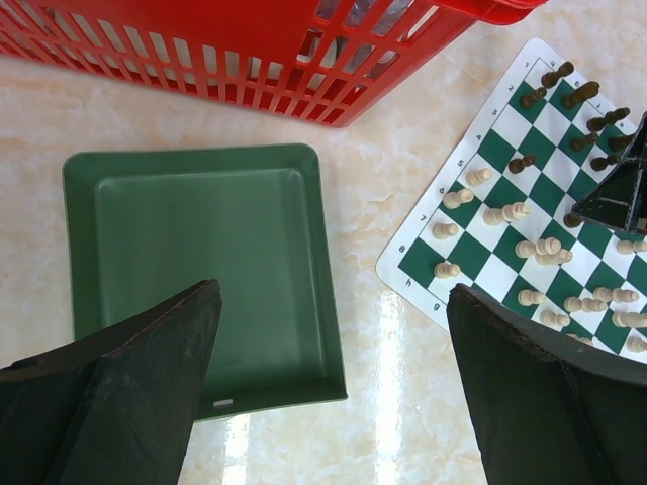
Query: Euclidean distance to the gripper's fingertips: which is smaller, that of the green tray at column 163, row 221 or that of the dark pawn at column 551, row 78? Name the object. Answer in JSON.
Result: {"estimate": "green tray"}
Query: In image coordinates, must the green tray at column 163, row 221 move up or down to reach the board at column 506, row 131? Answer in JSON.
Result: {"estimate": "up"}
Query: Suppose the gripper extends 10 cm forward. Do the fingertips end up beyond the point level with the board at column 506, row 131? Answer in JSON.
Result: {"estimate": false}
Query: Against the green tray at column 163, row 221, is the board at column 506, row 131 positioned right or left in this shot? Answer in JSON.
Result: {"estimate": "right"}
